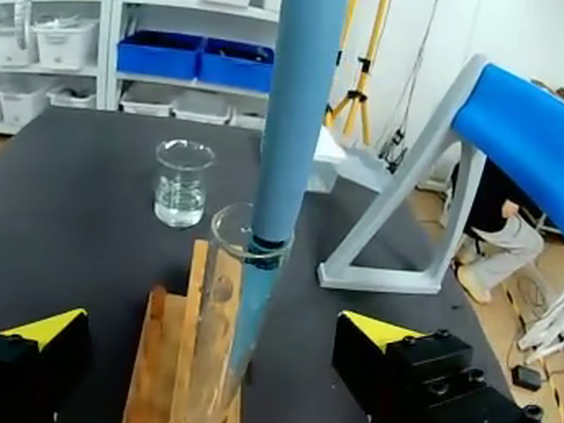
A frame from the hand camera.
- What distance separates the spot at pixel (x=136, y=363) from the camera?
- About 0.22 meters from the camera.
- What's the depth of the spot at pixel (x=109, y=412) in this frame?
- Its depth is about 0.20 meters.
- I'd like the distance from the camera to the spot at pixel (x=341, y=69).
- I'd say 2.19 meters.
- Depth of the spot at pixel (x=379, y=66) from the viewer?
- It's roughly 2.24 meters from the lens.
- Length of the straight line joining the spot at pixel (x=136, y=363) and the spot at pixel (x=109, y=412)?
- My estimate is 0.05 meters.
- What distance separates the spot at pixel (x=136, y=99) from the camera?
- That's 1.80 meters.
